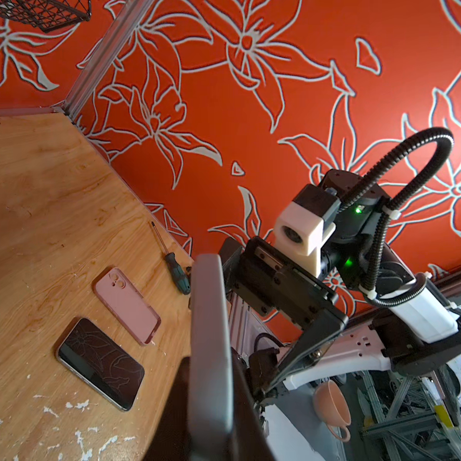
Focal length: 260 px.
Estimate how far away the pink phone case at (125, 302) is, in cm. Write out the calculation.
Real span ~ 15.1 cm
Edge pixels: (103, 276), (153, 335)
Span in pixels = sqrt((153 - 103)**2 + (335 - 276)**2) = 77 px
Depth = focal length * real span / span in pixels = 260 * 15.1 / 77 = 51.0 cm
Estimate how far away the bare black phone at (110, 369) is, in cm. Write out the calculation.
Real span ~ 14.5 cm
Edge pixels: (67, 335), (137, 391)
Span in pixels = sqrt((137 - 67)**2 + (391 - 335)**2) = 90 px
Depth = focal length * real span / span in pixels = 260 * 14.5 / 90 = 41.9 cm
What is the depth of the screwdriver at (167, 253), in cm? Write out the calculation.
Real span ~ 20.6 cm
Edge pixels: (152, 221), (187, 294)
Span in pixels = sqrt((187 - 152)**2 + (294 - 221)**2) = 81 px
Depth = focal length * real span / span in pixels = 260 * 20.6 / 81 = 66.1 cm
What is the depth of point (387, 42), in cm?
54.6
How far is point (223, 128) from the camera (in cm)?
69.0
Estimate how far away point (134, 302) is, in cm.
53.2
